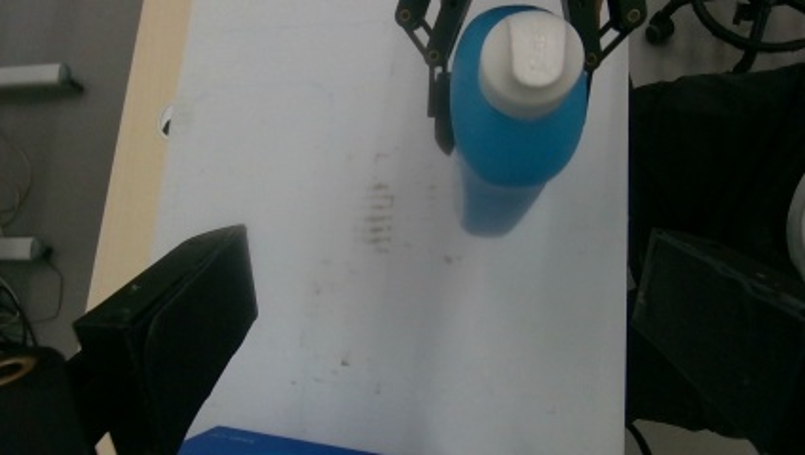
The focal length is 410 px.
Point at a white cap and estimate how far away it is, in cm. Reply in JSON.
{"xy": [532, 52], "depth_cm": 13.0}
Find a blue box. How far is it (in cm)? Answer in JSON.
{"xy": [219, 436], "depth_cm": 39.1}
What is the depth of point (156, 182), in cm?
49.9
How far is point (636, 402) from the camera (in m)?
0.466
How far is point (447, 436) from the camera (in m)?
0.379
